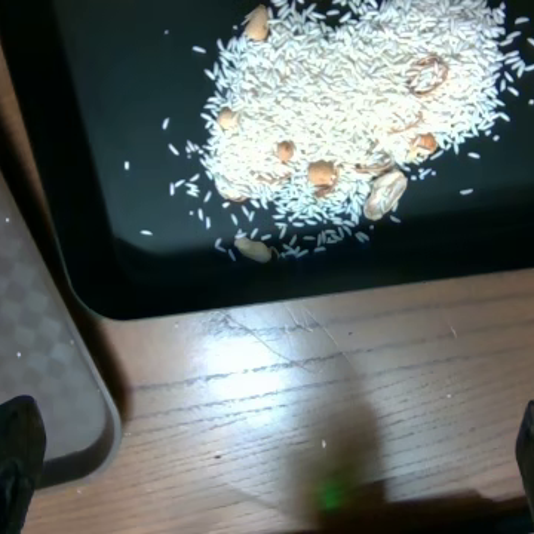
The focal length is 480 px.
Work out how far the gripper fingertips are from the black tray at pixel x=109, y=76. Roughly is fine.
214 millimeters
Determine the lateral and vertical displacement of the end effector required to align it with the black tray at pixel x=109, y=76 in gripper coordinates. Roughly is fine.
left 85 millimeters; up 57 millimeters
